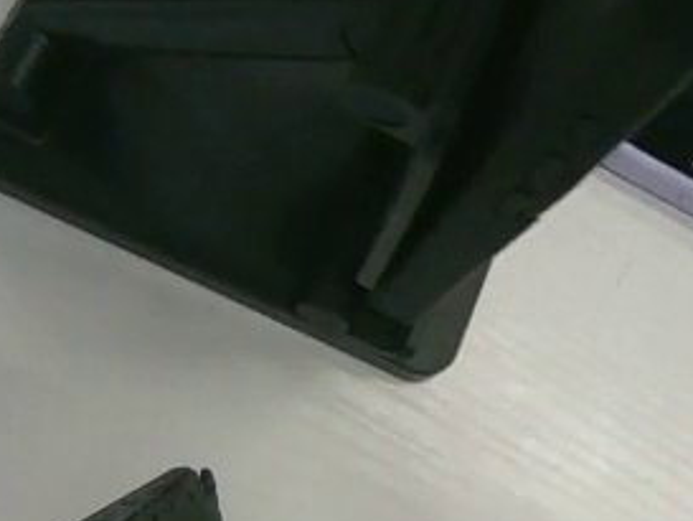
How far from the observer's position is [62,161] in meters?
0.24

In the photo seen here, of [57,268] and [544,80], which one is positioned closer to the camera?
[544,80]

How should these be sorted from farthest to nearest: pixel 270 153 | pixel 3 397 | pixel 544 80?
pixel 270 153 → pixel 3 397 → pixel 544 80

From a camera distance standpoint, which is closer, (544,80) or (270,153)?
(544,80)

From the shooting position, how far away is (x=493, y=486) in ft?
0.82

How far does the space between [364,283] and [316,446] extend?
3.7 centimetres

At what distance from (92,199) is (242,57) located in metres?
0.05

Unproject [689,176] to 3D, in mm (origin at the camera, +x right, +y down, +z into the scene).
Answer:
(89, -22, 277)

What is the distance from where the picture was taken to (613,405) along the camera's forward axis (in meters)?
0.27

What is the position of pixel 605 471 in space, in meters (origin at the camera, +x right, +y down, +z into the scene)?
(0.063, 0.051, 0.260)

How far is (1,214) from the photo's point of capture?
0.785ft

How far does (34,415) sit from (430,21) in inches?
4.50

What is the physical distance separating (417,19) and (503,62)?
0.055 feet

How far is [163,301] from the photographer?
0.24m

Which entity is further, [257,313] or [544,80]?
[257,313]

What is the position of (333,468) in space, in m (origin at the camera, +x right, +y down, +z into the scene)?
(-0.002, 0.046, 0.242)

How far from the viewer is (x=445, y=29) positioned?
17.5cm

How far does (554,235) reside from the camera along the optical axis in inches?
10.77

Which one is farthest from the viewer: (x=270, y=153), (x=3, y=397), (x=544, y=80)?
(x=270, y=153)

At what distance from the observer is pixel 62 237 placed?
0.791ft

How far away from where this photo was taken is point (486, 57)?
6.84 inches

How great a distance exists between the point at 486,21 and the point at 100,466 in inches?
4.71

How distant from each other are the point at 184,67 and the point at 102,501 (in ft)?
0.31
